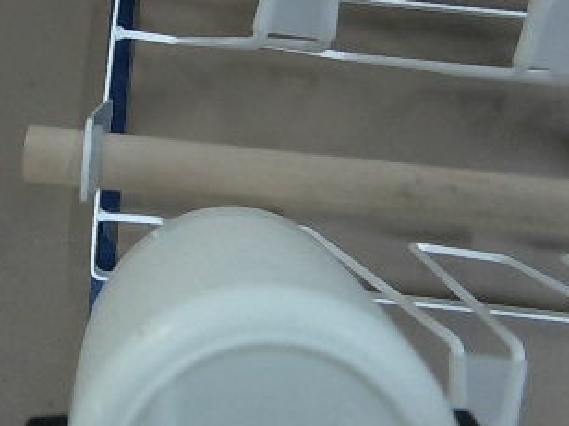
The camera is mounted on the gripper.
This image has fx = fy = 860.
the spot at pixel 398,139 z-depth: 38.6 cm.
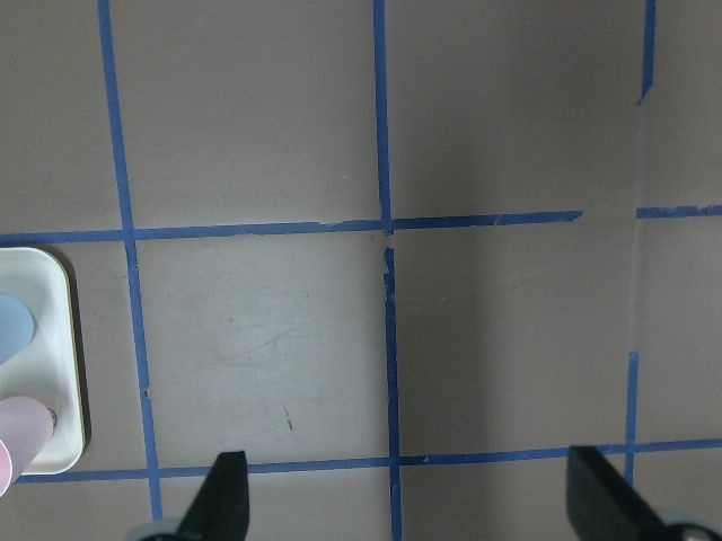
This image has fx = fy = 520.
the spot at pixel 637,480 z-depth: 54.0 cm.
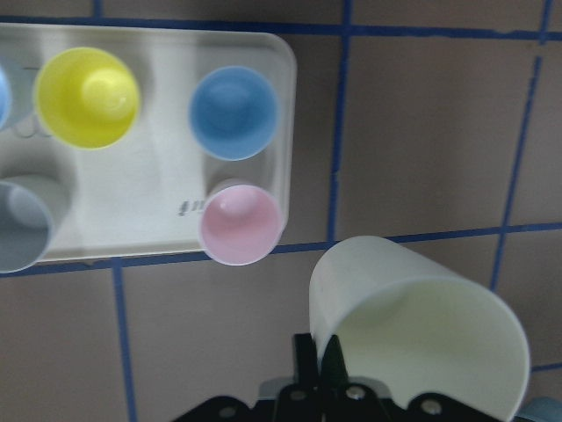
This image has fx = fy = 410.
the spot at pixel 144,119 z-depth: 40.2 cm.
